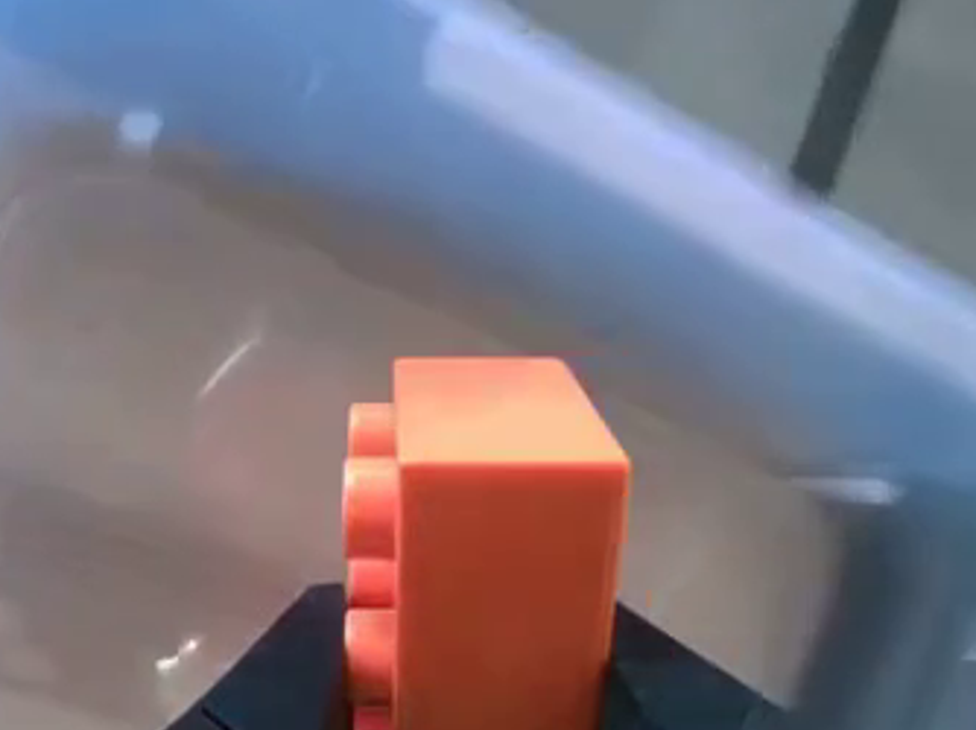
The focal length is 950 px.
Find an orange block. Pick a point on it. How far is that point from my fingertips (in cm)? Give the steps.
Where the fingertips would meet: at (451, 625), depth ≈ 10.9 cm
Orange block: at (495, 506), depth ≈ 7.8 cm
Forward = object depth − fingertip depth = 7.8 − 10.9 = -3.1 cm
Right of the fingertips ≈ 0.1 cm
Down from the fingertips ≈ -1.5 cm
Distance = √(forward² + right² + down²) = √((-3.1)² + 0.1² + (-1.5)²) = 3.4 cm
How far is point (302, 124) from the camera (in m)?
0.148
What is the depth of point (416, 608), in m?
0.081
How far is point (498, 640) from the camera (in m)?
0.082
